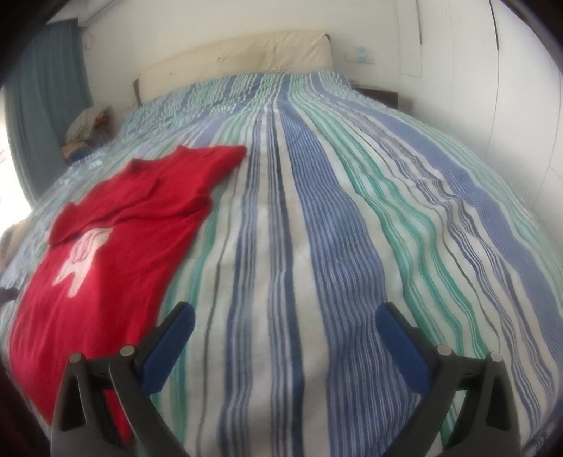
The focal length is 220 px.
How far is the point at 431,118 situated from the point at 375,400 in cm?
169.4

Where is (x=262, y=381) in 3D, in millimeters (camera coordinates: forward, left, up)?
(106, 13, -80)

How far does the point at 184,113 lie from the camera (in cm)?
103.4

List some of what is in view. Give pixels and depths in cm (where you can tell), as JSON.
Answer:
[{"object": "striped bed", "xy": [334, 229], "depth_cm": 18.6}, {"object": "cream padded headboard", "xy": [239, 56]}]

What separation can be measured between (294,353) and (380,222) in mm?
135

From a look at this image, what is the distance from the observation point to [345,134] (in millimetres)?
338

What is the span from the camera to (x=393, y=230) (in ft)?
0.58

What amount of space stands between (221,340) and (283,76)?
1546mm

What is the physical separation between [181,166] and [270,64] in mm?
1443

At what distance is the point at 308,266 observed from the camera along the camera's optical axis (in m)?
0.16

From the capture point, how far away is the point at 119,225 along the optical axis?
0.732ft

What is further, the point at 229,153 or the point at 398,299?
the point at 229,153

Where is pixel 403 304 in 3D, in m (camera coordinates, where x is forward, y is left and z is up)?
(0.130, -0.082, -0.043)

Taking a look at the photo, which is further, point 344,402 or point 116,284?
point 116,284

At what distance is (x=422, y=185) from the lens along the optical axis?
21.8cm

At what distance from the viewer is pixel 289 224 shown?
0.20 metres

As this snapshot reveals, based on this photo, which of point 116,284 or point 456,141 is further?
point 456,141

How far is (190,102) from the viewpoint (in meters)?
1.13
